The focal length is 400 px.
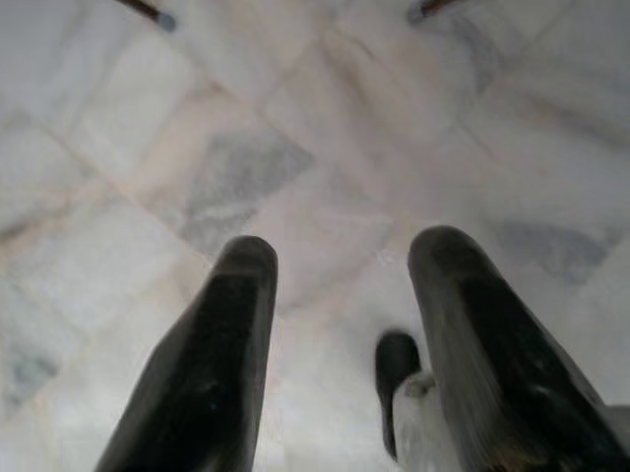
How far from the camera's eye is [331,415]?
635 mm

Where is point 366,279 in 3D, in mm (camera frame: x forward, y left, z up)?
(654, -78, -69)

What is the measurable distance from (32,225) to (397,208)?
24.81 inches

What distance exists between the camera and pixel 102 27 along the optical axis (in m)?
0.768

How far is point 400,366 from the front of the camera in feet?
1.949

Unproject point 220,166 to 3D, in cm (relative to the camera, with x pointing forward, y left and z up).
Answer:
(68.5, 17.0, 12.2)

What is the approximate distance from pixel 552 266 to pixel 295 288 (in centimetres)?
41.9

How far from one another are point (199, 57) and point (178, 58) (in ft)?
0.127

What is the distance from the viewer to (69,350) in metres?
0.670

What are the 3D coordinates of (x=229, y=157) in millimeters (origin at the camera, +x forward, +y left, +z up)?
(685, 153, 137)

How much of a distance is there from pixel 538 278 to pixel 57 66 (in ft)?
3.170

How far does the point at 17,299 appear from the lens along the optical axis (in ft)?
2.238

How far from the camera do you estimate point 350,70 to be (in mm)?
690

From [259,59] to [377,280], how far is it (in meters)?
0.435

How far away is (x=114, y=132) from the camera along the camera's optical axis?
708 millimetres

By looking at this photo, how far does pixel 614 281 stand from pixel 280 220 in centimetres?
55.1

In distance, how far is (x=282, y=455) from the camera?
2.076ft

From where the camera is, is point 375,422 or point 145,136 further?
point 145,136

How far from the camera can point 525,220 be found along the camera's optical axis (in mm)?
657
